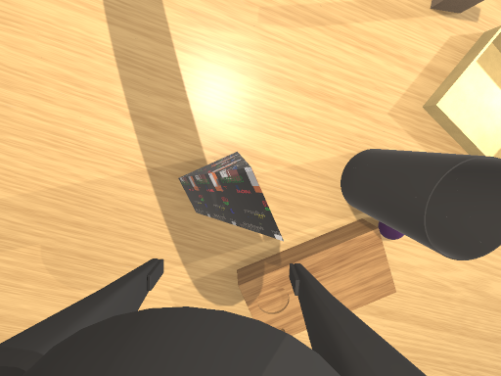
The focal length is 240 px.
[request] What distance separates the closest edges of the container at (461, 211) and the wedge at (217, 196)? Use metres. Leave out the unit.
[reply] 0.14
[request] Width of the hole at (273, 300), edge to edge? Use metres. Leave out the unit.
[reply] 0.05
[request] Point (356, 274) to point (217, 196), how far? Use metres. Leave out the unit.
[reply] 0.25
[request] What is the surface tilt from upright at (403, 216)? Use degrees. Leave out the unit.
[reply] 0
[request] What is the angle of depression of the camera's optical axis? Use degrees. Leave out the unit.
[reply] 77
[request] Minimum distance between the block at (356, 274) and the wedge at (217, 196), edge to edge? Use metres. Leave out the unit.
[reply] 0.11
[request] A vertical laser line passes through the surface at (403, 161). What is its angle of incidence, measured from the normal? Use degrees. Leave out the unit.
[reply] 90
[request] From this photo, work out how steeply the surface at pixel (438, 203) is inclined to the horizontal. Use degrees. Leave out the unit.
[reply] 90
